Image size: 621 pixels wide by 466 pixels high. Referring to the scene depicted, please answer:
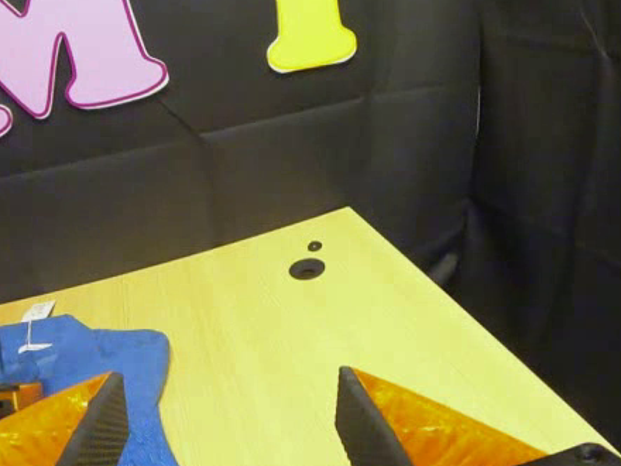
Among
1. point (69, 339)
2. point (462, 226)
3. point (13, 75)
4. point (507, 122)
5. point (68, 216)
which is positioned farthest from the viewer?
point (462, 226)

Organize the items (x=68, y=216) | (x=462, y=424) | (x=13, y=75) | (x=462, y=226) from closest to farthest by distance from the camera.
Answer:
(x=462, y=424), (x=13, y=75), (x=68, y=216), (x=462, y=226)

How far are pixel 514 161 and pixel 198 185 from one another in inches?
23.15

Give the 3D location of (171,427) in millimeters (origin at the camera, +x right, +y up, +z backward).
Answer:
(-140, -246, -438)

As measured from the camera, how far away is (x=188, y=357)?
21.44 inches

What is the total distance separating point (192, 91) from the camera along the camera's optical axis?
616 millimetres

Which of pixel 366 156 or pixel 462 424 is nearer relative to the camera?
pixel 462 424

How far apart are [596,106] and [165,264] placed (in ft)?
2.587

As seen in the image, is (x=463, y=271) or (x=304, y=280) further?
(x=463, y=271)

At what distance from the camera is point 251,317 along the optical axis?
0.607 metres

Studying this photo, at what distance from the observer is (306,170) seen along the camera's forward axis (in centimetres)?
77.3

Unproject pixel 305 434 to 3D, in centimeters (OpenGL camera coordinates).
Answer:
(0.5, -23.2, -42.0)

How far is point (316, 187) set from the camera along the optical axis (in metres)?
0.801

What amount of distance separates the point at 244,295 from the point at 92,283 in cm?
28.9

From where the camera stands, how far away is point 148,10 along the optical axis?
524 mm

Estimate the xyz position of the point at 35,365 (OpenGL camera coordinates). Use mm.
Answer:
(-367, -221, -521)

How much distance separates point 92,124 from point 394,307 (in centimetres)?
51.3

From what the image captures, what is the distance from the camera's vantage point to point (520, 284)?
2.878 feet

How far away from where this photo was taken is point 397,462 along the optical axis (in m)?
0.096

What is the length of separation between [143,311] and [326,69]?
51.6cm

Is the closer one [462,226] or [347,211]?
[347,211]

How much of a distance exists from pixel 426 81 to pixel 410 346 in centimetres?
53.1

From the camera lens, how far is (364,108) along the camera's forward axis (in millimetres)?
748
